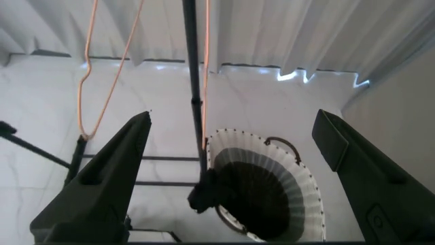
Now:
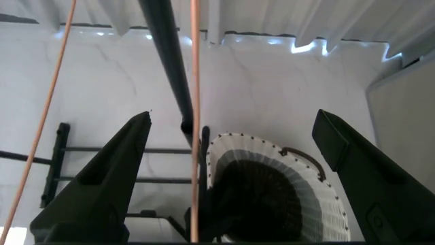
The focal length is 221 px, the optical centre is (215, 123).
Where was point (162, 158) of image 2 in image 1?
[167, 165]
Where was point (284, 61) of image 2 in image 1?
[272, 87]
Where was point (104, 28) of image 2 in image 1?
[122, 60]
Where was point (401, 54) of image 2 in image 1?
[368, 81]
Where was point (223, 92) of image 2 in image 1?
[221, 111]
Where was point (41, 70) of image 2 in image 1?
[67, 92]
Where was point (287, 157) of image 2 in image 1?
[271, 146]
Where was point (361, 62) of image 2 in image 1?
[336, 88]
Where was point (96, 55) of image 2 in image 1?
[115, 81]
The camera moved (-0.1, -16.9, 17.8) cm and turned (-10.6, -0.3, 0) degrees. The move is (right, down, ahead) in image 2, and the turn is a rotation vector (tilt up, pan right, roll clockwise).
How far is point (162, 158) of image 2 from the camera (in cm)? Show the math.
Same point in image 1: (167, 165)
Lens distortion: small
With the camera's turn undone = (167, 165) rotated by (10.6, 0.3, 0) degrees = (169, 124)
Shift in y = 124 - 158 = -34 px
Pixels from centre = 124 - 123 = 1 px
Depth = (focal length * move down - pixels from centre * move ahead) / shift = (221 * (-16.9) - 1 * 17.8) / (-34) = (-3734.9 - 17.8) / (-34) = -3752.7 / (-34) = 110.4 cm
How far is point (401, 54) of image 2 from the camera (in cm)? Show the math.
Same point in image 1: (368, 81)
Lens distortion: small
With the camera's turn undone = (368, 81) rotated by (10.6, 0.3, 0) degrees = (378, 36)
Shift in x = 378 - 401 = -23 px
Pixels from centre = 378 - 215 = 163 px
Depth = (focal length * move right - pixels from centre * move ahead) / shift = (221 * (-0.1) - 163 * 17.8) / (-23) = (-22.1 - 2901.4) / (-23) = -2923.5 / (-23) = 127.1 cm
